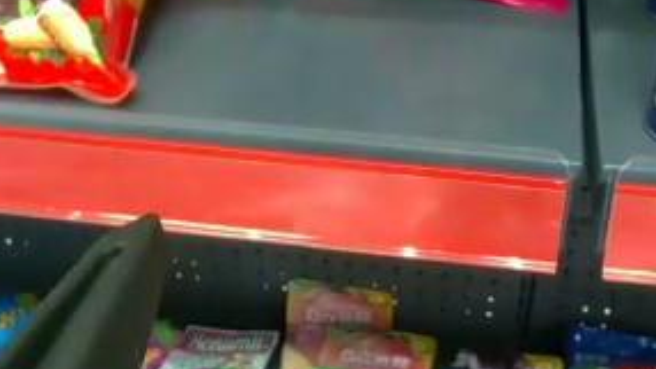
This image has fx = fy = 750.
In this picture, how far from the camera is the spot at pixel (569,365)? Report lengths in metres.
Depth: 0.671 metres.
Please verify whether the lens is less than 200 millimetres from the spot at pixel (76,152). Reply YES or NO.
NO
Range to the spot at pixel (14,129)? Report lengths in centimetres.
Estimated at 37.5 centimetres.
